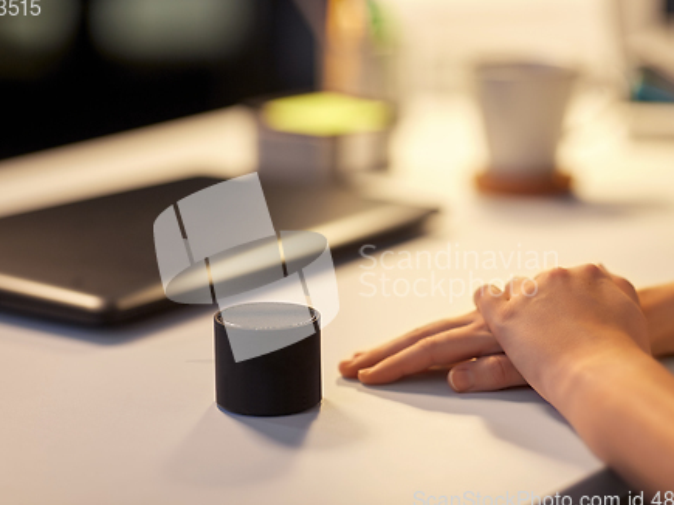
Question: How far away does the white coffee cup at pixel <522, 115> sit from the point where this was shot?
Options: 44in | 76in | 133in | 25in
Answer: 44in

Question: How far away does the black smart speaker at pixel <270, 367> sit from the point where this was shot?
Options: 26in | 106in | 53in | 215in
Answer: 26in

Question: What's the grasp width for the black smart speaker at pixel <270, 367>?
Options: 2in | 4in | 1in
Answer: 2in

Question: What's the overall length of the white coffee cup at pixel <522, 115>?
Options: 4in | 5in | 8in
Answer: 4in

